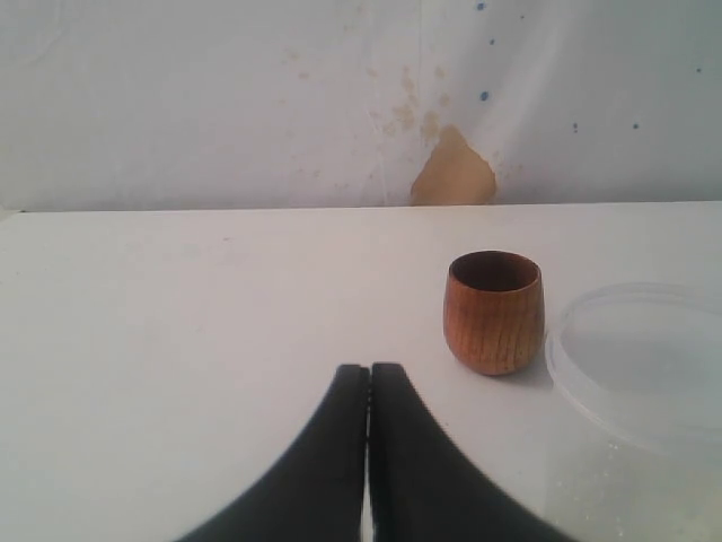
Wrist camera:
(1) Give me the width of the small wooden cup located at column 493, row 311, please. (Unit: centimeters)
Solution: Best guess: 7.1 centimeters.
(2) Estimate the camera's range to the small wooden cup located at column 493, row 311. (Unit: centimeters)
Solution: It's about 38.1 centimeters away.
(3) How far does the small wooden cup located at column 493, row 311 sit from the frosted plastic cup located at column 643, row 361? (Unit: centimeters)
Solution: They're about 13.1 centimeters apart.
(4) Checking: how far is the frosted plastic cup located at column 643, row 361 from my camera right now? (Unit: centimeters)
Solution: Approximately 41.6 centimeters.
